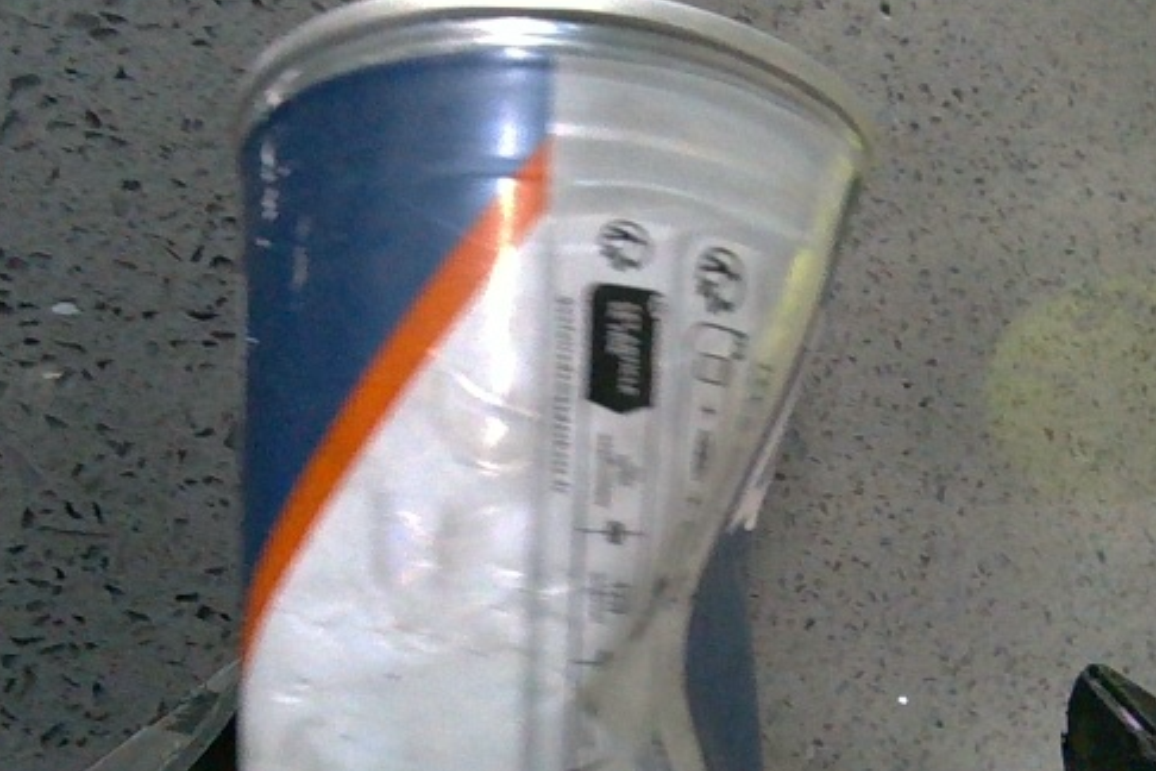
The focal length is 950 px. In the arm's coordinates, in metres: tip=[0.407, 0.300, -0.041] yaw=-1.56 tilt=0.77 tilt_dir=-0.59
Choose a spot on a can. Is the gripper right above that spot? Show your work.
Can: at (507, 512)
Spot straight below the gripper: (452, 641)
Gap right in the image ≈ -0.028 m (measured in the arm's xy plane; from this camera angle, the point appears right of the landing spot)
Gap up in the image ≈ 0.017 m
Image right, in the arm's axes = (cos(yaw), sin(yaw)) = (cos(-1.56), sin(-1.56)) = (0.011, -1.000)
Image up, in the arm's axes = (-sin(yaw), cos(yaw)) = (1.000, 0.011)
Move = gap right × image right + gap up × image up = -0.028 × (0.011, -1.000) + 0.017 × (1.000, 0.011) = (0.017, 0.028) m
New position = tip + move = (0.407, 0.300) + (0.017, 0.028) = (0.424, 0.328) m
Length of the move = √(0.017² + 0.028²) = 0.033 m
Lined up (within 0.02 m)? 0.033 ≥ 0.02, so no
